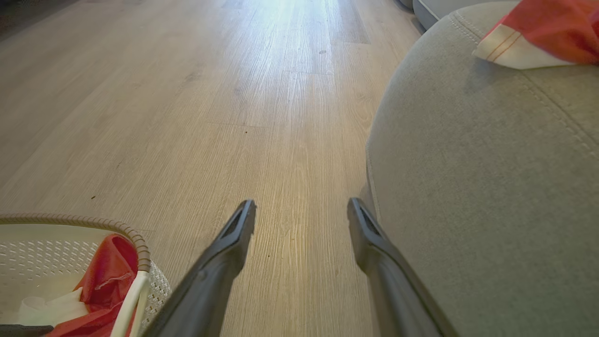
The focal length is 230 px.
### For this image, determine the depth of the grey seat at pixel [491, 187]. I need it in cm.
15.3 centimetres.

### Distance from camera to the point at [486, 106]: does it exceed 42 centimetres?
No.

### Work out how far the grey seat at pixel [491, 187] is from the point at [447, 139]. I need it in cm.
6.0 centimetres.

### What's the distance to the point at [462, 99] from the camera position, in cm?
19.2 centimetres.

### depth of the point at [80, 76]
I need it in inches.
29.2 inches.

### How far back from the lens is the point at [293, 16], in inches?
47.1 inches.

